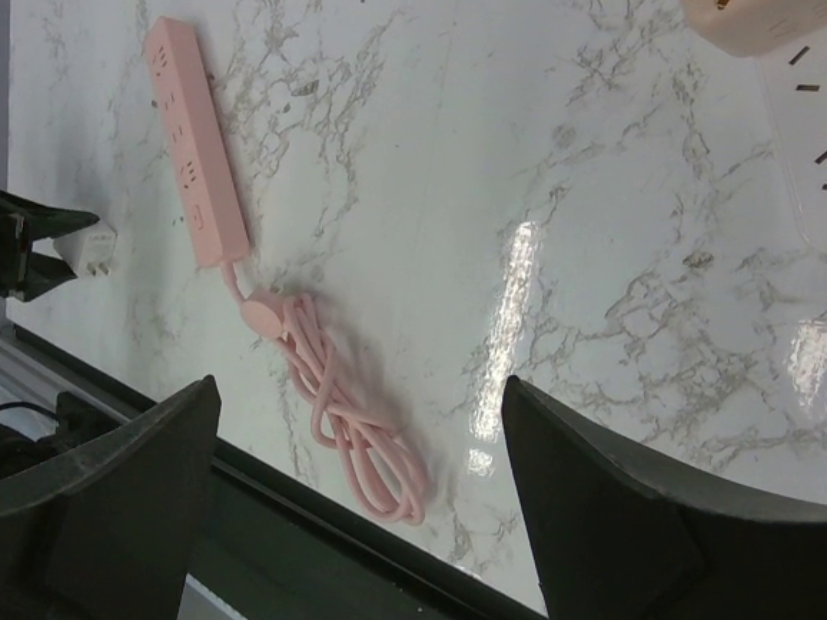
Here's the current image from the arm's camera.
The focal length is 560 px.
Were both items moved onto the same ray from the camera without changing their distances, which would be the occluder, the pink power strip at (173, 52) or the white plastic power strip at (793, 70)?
the white plastic power strip
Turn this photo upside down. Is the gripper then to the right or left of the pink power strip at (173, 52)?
left
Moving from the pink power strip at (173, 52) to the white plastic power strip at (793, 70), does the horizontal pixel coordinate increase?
yes
